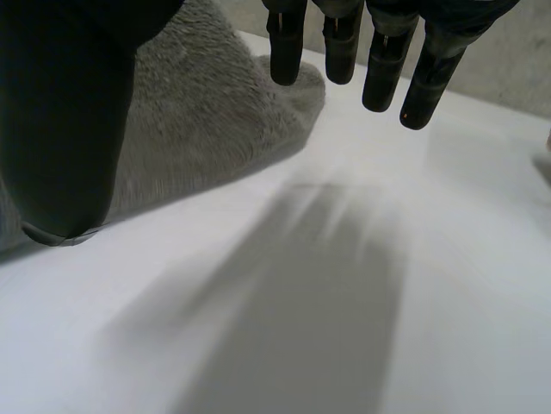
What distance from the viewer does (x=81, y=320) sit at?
0.142m

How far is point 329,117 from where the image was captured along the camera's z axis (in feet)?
1.254

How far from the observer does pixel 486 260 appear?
0.728 feet

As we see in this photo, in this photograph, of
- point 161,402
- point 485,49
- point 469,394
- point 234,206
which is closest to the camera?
point 161,402

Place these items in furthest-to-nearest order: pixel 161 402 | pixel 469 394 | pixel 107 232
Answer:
pixel 107 232 → pixel 469 394 → pixel 161 402

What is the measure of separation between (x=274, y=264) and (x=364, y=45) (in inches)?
23.81

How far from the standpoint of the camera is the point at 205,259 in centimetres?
18.2

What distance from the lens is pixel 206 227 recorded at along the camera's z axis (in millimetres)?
202

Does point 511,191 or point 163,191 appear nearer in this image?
point 163,191

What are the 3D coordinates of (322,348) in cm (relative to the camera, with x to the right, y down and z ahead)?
(2.2, 6.4, 15.2)

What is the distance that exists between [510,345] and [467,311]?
2.4cm

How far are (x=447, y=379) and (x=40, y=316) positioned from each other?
0.179 m

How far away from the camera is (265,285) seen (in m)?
0.174

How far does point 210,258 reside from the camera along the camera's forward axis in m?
0.183

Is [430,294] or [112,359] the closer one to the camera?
[112,359]

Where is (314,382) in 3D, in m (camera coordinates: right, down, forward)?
(0.017, 0.073, 0.138)

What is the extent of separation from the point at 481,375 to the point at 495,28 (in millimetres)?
614

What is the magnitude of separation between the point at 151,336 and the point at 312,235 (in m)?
0.111

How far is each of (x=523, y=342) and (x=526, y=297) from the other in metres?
0.038

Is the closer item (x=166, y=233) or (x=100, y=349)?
(x=100, y=349)

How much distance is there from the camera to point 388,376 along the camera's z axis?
0.478ft

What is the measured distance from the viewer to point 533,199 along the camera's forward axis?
0.995 ft

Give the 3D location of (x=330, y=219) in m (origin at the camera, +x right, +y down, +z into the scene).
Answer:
(0.039, 0.010, 0.229)
